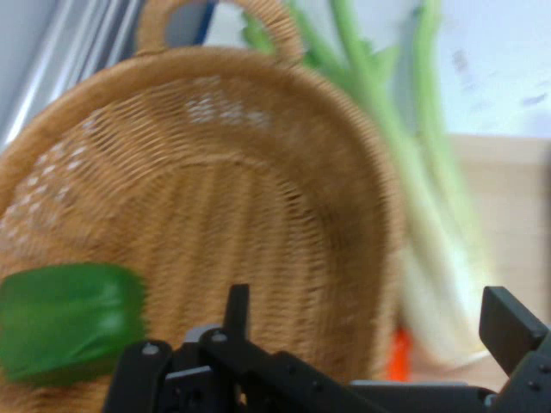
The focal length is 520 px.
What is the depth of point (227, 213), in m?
0.370
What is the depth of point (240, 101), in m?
0.364
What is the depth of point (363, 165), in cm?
30.8
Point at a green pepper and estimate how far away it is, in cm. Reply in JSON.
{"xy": [67, 322], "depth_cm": 29.6}
